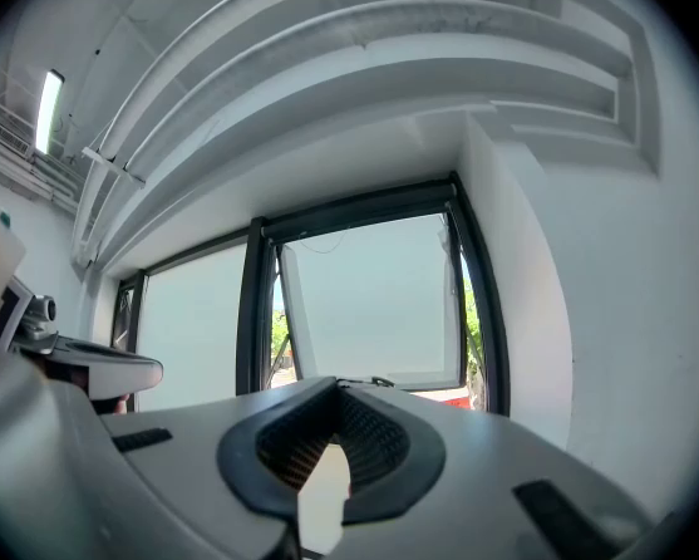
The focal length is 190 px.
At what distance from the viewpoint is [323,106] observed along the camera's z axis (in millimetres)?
477

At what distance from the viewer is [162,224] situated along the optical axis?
75.1cm

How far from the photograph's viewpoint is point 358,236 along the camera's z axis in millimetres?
846

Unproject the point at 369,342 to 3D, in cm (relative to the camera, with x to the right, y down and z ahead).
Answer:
(9.4, 28.5, 84.5)

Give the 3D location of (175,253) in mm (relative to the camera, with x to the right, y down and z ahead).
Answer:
(-1282, -203, 1073)

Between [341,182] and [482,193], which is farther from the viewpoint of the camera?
[341,182]

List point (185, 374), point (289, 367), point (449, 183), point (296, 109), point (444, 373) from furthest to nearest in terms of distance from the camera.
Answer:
point (185, 374) → point (289, 367) → point (444, 373) → point (449, 183) → point (296, 109)

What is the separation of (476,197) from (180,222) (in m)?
1.359

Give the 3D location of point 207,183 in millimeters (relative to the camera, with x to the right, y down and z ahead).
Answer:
(-594, -411, 628)

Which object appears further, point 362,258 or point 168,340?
point 168,340

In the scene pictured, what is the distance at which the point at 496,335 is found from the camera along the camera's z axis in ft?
1.586

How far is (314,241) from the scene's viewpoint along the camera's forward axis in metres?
0.896

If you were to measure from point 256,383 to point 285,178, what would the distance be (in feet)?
2.700

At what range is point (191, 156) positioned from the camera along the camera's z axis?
57.5 centimetres

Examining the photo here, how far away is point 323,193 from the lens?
30.21 inches

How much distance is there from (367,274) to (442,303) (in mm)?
348

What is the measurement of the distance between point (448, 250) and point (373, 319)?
0.435 meters

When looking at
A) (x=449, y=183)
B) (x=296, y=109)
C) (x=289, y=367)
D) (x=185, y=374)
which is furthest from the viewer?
(x=185, y=374)

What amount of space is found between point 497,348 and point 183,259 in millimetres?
1802

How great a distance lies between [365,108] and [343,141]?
0.129 m

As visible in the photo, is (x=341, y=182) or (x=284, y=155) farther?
(x=341, y=182)

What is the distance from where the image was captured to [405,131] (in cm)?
50.0

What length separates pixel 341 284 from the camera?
869mm
